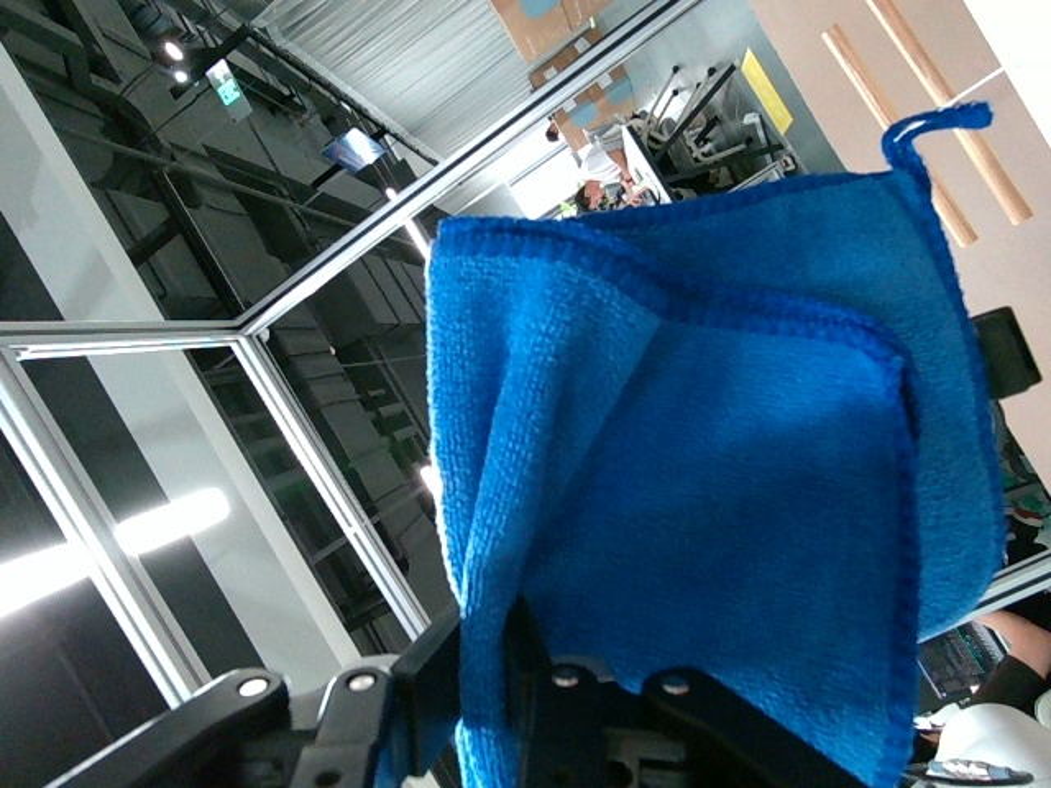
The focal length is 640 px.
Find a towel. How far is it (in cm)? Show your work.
Location: (723, 478)
Edge pixels: (435, 463), (995, 442)
Apparent span = √((995 - 435)² + (463 - 442)²) = 560 px
Real span ≈ 13.2 cm
Depth = focal length · real span / apparent span = 640 · 13.2 / 560 = 15.1 cm
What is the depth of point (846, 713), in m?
0.138
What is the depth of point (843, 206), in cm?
14.9
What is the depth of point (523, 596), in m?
0.150
